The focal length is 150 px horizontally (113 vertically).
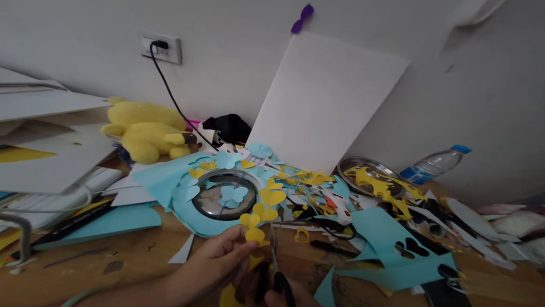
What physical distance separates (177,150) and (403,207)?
577 millimetres

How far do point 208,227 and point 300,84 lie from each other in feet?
1.420

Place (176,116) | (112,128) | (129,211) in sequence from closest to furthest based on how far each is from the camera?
(129,211) → (112,128) → (176,116)

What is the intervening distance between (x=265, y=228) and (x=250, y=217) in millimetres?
63

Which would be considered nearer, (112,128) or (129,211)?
(129,211)

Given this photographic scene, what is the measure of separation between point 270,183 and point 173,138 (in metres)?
0.274

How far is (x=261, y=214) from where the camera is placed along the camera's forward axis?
0.272 meters

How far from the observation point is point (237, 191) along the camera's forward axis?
0.310m

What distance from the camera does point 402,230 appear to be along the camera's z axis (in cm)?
33.6

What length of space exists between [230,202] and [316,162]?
286mm

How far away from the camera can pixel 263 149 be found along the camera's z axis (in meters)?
0.450

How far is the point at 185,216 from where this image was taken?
23.9 cm

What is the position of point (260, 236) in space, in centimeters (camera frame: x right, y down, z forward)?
(-1.5, 14.3, 19.6)

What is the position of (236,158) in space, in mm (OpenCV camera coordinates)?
(-82, 15, 343)

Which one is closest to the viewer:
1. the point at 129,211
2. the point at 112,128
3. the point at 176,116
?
the point at 129,211

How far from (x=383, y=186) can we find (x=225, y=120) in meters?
0.486

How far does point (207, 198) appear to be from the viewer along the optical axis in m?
0.295

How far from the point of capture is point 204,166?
1.032 feet

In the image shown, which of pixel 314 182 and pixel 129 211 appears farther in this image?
pixel 314 182

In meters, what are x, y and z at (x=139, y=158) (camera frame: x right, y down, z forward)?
(-0.283, 0.015, 0.313)

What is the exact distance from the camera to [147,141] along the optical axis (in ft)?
1.100

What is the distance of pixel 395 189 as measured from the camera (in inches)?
17.24

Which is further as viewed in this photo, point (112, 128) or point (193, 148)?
point (193, 148)
